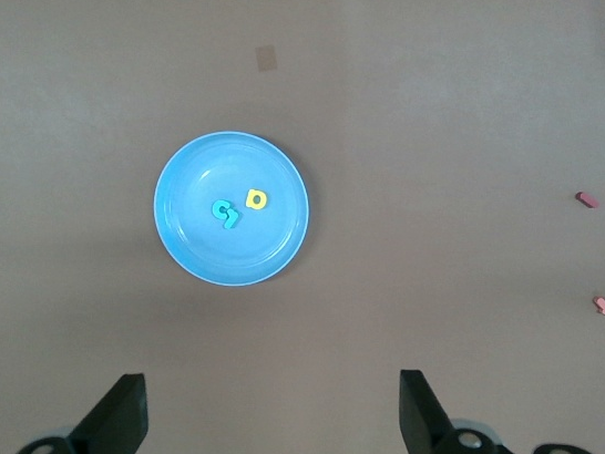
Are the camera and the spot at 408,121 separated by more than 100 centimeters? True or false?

false

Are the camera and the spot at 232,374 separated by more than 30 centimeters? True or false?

true

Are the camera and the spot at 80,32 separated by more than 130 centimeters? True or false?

false

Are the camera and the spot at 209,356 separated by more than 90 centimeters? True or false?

false

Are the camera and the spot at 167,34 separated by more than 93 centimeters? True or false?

false

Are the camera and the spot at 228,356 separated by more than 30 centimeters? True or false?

true

